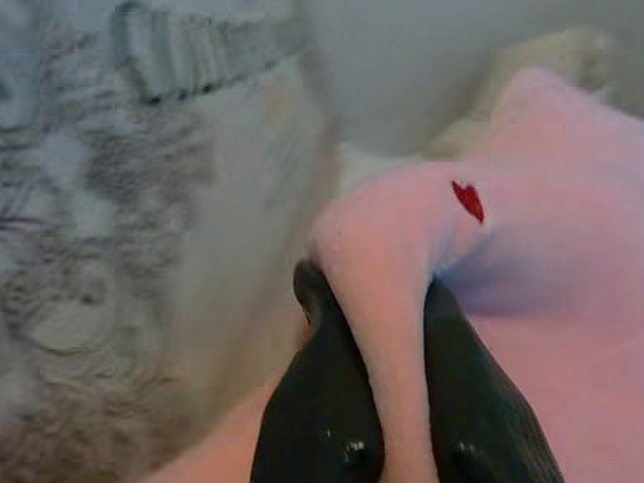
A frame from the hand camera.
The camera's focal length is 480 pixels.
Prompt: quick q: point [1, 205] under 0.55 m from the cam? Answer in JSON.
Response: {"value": true}

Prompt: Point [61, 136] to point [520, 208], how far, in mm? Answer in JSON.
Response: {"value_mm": 249}

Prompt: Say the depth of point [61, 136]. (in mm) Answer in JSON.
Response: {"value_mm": 265}

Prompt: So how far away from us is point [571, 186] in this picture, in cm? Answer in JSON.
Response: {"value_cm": 12.9}

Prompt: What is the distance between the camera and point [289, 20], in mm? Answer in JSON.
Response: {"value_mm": 959}

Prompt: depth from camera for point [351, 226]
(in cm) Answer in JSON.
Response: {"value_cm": 8.2}

